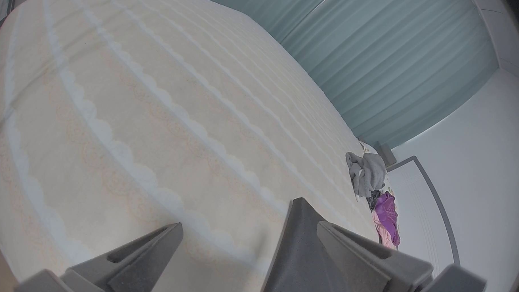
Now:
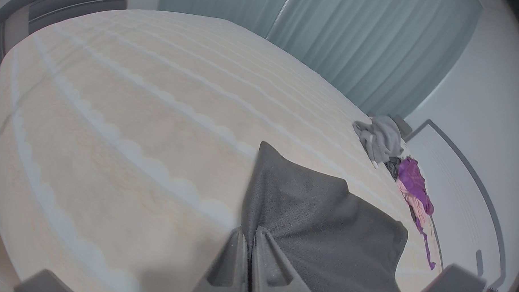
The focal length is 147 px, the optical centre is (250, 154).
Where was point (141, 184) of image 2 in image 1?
[187, 238]
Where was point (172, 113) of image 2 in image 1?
[206, 153]
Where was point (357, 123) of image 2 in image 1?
[350, 155]
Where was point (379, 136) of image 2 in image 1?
[367, 172]
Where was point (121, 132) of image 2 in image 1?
[158, 178]
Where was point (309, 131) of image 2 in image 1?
[313, 169]
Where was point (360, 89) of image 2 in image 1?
[357, 112]
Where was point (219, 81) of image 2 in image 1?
[245, 108]
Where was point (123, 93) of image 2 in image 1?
[151, 118]
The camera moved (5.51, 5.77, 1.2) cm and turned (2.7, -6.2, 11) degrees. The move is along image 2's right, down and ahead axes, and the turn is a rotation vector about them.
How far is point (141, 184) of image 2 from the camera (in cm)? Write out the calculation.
Same point in image 1: (187, 238)
Lens distortion: too large to triangulate
Estimated depth ≈ 9.2 cm
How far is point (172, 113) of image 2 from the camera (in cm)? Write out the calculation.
Same point in image 1: (206, 153)
Lens distortion: too large to triangulate
Estimated depth ≈ 14.4 cm
